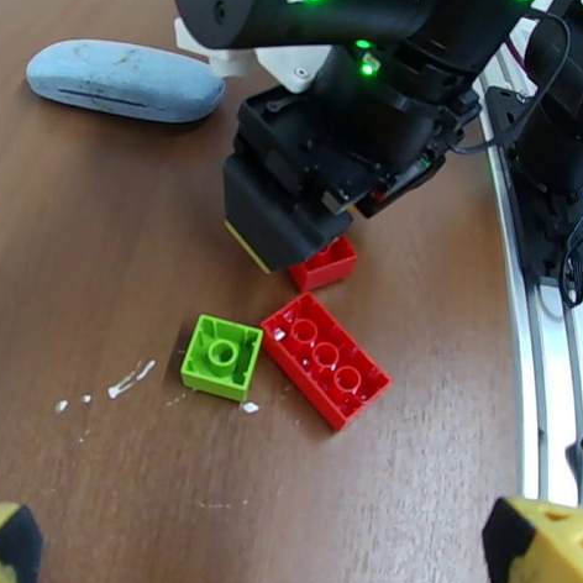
After rotating the frame by 180°, which direction from the long red brick at <325, 360>, right or left, would you look to find the green square brick at <221, 356>?
Answer: Right
Numbering the items starting from the image's right edge, which gets number 1, the green square brick at <221, 356> or the long red brick at <325, 360>?
Answer: The long red brick
